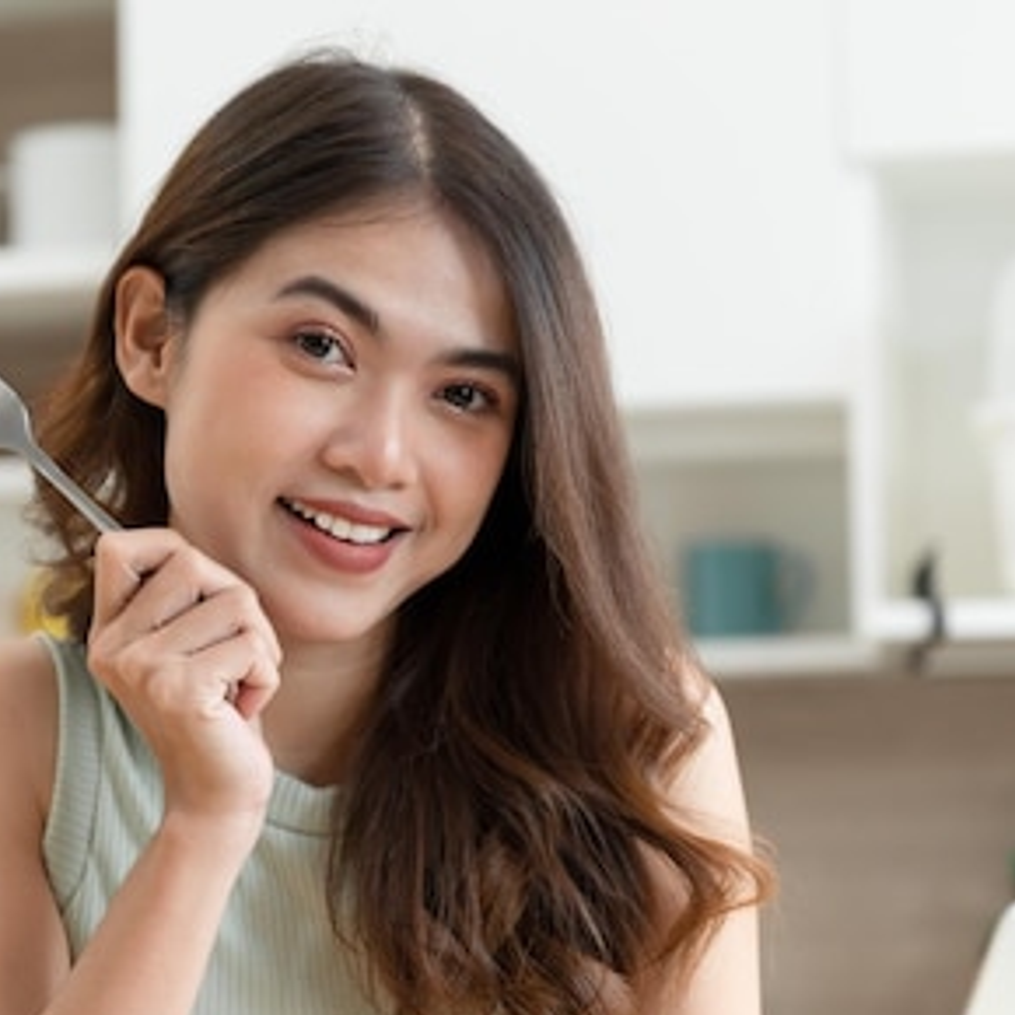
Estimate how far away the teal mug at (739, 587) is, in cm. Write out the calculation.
Edge pixels: (681, 585), (813, 585)
Actual span ≈ 12.9 cm
Apparent span = 813 - 681 = 132 px
Focal length ≈ 3230 px
Depth = focal length · actual span / apparent span = 3230 · 12.9 / 132 = 315.7 cm
